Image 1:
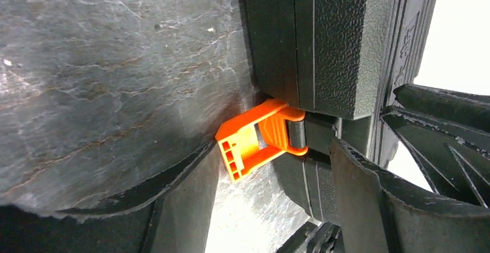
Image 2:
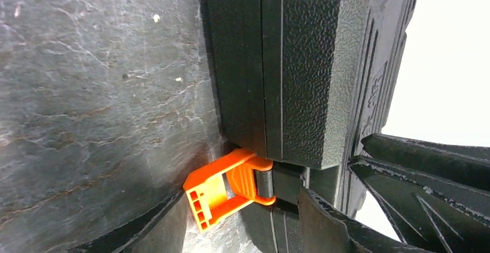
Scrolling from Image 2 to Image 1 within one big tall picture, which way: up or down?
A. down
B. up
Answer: A.
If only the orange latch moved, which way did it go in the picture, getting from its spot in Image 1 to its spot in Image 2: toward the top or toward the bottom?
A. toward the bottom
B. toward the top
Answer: A.
